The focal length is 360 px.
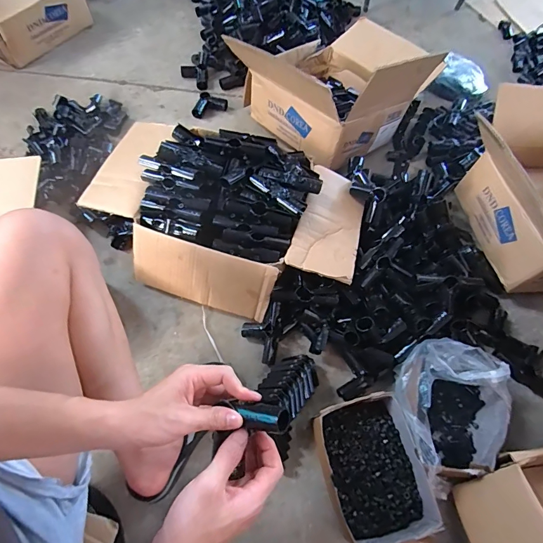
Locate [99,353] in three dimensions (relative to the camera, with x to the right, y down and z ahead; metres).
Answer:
(-0.240, 0.115, 0.501)

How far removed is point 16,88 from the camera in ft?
3.50

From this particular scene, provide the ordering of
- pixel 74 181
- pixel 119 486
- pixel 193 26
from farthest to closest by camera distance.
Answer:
pixel 193 26 > pixel 74 181 > pixel 119 486

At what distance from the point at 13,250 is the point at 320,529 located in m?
0.64

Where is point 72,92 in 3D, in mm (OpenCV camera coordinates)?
(-588, -528, 1059)

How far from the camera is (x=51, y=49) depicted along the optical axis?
112.8 cm

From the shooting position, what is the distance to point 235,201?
2.372ft

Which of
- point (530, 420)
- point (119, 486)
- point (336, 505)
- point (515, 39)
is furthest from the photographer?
point (515, 39)

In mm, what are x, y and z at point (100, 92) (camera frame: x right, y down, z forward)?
(-507, -530, 1063)

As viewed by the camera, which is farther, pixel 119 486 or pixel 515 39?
pixel 515 39

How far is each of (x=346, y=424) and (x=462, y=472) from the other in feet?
0.64

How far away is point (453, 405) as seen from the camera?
0.70 metres

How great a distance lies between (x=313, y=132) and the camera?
34.86 inches

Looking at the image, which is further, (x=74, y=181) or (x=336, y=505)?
(x=74, y=181)

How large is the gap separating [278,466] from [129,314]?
20.23 inches

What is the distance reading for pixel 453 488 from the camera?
635 millimetres

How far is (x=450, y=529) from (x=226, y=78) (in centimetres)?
120.6

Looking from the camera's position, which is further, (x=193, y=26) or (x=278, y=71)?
(x=193, y=26)

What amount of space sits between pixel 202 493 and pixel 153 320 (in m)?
0.49

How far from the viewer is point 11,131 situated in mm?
966

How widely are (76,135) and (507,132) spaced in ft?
3.60

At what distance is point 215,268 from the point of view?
71.0 cm

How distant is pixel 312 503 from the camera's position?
63.3cm
